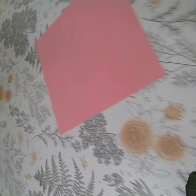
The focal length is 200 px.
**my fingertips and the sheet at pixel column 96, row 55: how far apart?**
22.3cm.

